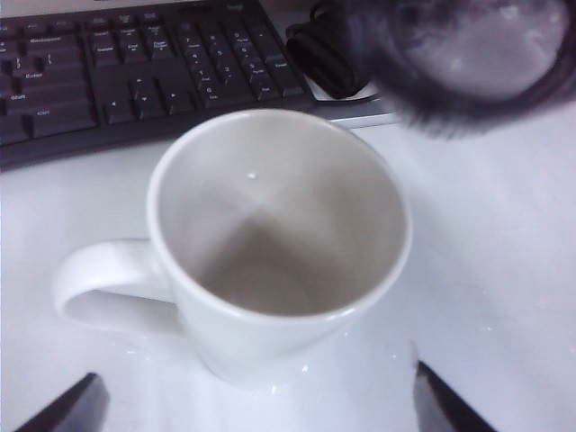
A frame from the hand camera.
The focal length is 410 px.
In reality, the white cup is 7 cm wide.
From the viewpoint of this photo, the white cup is 20 cm away.
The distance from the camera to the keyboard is 28 cm.
